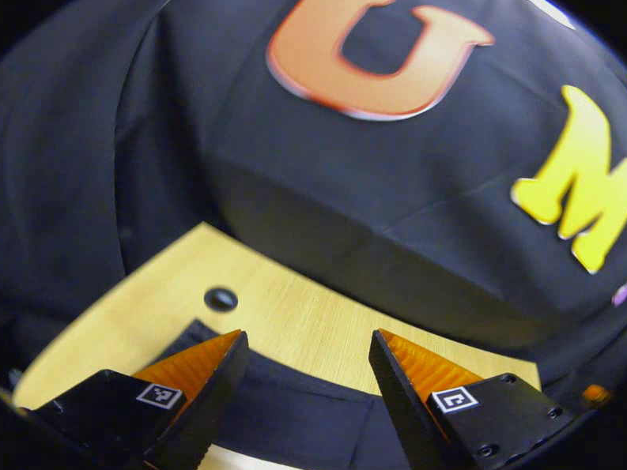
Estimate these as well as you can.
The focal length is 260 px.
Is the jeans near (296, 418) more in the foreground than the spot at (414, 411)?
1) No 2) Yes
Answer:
1) No
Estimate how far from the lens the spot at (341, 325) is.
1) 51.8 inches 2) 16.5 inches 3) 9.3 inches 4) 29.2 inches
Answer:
2) 16.5 inches
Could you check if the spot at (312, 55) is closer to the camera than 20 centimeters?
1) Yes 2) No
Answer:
2) No
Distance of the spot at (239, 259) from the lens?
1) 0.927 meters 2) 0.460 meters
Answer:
2) 0.460 meters
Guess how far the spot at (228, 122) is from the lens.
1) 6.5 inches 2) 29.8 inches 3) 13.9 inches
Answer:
3) 13.9 inches
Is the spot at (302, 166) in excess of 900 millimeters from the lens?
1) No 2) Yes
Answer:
1) No
